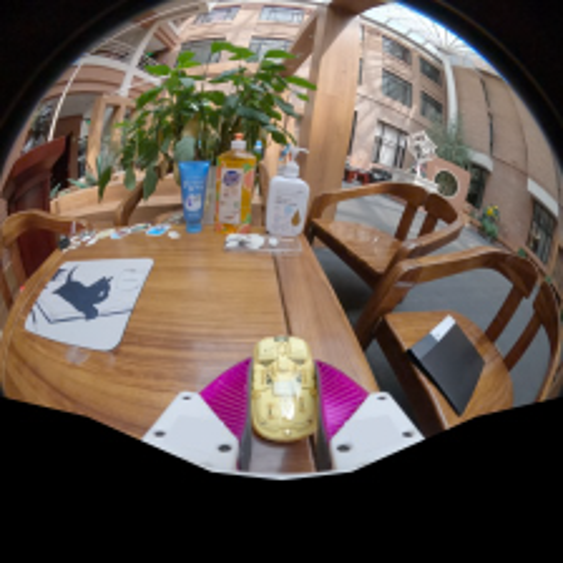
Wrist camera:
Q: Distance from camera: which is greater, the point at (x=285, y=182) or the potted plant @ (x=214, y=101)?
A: The potted plant @ (x=214, y=101)
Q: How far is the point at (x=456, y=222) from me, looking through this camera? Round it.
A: 74 centimeters
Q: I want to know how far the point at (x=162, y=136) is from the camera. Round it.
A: 63 centimeters
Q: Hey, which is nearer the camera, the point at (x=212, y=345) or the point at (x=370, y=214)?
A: The point at (x=212, y=345)
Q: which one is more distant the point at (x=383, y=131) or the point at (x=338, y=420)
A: The point at (x=383, y=131)
